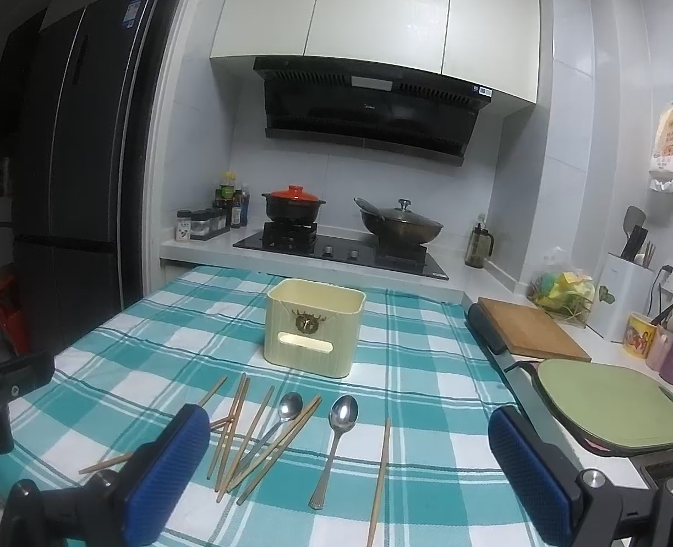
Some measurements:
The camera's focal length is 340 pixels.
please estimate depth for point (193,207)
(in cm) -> Relative to the camera, point (193,207) sits at a depth of 127.0 centimeters.
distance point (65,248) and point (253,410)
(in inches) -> The distance separating point (65,248) and point (253,410) is roughly 46.9 inches.
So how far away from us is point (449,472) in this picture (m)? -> Seen from the camera, point (449,472) lies at a depth of 0.367 meters.
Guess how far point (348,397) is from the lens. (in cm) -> In camera coordinates, point (348,397) has a depth of 47.2 centimeters.
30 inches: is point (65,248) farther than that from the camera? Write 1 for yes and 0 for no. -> 1
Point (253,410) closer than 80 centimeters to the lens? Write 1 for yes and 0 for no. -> 1
